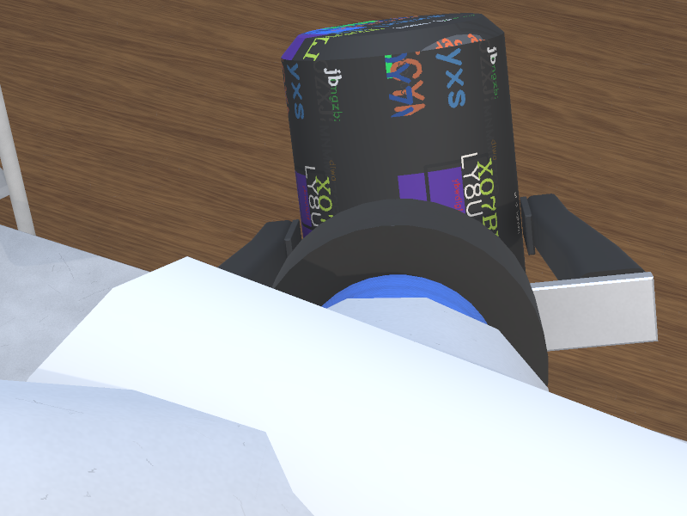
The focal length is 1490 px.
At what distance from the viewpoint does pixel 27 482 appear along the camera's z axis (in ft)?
0.544

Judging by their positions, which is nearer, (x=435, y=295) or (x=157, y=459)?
(x=157, y=459)

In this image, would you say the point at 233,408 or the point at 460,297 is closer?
the point at 233,408

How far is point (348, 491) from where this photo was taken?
0.183 m

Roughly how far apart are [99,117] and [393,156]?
2.189m

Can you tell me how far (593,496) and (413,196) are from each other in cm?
28.0

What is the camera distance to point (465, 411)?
0.193 meters

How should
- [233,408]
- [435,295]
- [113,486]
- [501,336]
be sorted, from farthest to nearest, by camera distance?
[435,295]
[501,336]
[233,408]
[113,486]

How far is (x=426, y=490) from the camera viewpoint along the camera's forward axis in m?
0.182

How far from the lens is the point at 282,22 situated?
2780 mm

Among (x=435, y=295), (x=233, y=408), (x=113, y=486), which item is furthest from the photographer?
(x=435, y=295)

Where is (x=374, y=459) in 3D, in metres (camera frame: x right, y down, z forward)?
(0.004, 0.025, 0.186)

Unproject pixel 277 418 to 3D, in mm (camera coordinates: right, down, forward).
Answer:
(-8, 21, 192)

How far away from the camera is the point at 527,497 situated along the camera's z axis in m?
0.181

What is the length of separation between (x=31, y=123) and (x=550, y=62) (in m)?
0.918

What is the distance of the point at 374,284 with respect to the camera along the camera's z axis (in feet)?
1.063

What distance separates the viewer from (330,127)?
459mm

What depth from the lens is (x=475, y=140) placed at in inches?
18.09

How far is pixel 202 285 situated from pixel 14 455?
5.4cm

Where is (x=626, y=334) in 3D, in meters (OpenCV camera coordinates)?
(0.069, 0.019, 0.364)

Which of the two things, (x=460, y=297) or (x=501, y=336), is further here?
(x=460, y=297)

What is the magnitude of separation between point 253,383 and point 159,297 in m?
0.023

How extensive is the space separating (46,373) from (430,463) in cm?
5.3
